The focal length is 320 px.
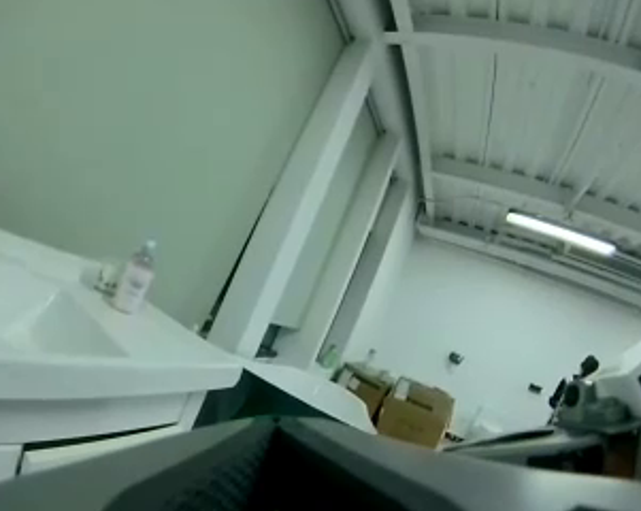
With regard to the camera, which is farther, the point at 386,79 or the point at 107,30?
the point at 386,79

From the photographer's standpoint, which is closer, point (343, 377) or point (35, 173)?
point (35, 173)

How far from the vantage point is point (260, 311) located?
1.59 meters

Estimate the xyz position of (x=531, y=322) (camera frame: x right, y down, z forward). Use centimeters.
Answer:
(281.9, 86.6, 391.6)

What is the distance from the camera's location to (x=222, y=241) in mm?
1475

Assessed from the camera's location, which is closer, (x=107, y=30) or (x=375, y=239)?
(x=107, y=30)

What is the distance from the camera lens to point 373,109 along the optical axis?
2.52 meters

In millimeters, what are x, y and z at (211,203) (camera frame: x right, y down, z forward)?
(-469, -231, 1336)

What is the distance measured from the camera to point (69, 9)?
1.909 feet

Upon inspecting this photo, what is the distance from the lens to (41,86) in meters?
0.60

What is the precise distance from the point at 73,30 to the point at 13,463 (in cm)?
99.9

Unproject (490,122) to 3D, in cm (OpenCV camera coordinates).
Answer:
(146.8, -112.9, 253.0)

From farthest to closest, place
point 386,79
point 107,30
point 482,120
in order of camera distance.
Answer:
point 482,120 → point 386,79 → point 107,30

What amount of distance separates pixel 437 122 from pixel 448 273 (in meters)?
2.21

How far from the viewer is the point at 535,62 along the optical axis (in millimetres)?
1800

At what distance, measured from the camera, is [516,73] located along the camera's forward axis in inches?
77.01

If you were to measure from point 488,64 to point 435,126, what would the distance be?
916 millimetres

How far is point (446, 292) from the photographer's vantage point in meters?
4.28

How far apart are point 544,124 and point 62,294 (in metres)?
3.13

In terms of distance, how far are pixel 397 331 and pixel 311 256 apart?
2.48 m

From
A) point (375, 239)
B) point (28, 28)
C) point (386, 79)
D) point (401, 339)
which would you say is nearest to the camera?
point (28, 28)

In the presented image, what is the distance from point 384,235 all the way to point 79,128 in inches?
115.86

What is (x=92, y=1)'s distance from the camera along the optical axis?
2.051 ft
